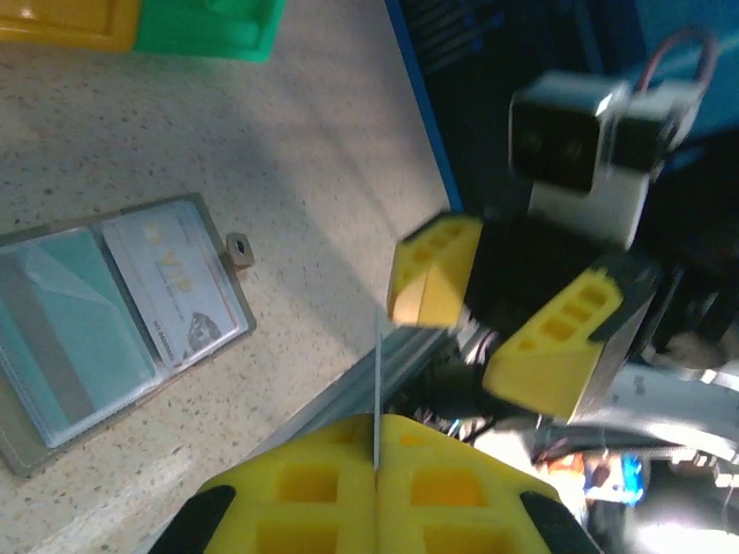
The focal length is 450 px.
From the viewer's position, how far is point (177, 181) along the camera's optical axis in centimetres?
29.9

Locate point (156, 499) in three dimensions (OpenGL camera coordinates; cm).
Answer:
(-11.7, -12.2, -24.5)

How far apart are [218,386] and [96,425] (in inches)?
3.01

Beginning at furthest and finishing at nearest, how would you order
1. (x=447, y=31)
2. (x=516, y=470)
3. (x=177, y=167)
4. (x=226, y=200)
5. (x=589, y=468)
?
(x=589, y=468) > (x=447, y=31) > (x=226, y=200) > (x=177, y=167) > (x=516, y=470)

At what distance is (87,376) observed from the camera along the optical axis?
221 mm

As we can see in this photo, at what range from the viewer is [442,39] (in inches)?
28.03

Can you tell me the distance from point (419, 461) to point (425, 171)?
1.987 feet

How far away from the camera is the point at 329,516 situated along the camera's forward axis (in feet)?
0.187

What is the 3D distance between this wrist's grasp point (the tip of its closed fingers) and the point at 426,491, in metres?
0.024

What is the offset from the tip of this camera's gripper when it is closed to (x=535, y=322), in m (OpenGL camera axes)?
(0.060, 0.017, -0.073)

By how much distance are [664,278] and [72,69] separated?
328 mm

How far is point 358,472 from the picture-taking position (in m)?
0.067

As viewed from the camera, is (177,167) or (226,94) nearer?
(177,167)

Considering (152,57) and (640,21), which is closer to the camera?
(152,57)

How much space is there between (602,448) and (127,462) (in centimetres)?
71.4

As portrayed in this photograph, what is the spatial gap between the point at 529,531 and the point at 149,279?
253mm

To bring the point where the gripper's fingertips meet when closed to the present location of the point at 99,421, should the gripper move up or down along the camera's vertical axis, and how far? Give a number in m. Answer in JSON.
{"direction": "down", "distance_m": 0.040}

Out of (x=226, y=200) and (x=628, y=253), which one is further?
(x=226, y=200)

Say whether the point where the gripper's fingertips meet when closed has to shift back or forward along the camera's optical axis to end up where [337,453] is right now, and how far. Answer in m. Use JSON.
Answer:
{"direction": "back", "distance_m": 0.020}

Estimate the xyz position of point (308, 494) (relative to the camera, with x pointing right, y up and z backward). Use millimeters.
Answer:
(-10, -35, -72)

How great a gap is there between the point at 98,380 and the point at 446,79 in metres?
0.676

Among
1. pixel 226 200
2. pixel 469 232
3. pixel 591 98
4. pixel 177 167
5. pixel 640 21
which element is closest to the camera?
pixel 591 98

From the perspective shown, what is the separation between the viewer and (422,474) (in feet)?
0.227

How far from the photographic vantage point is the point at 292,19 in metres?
0.448

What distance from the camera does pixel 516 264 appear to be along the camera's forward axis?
23.0cm

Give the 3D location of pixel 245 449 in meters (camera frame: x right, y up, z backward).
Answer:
(-0.083, -0.115, -0.298)

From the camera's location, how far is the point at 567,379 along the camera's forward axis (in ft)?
0.513
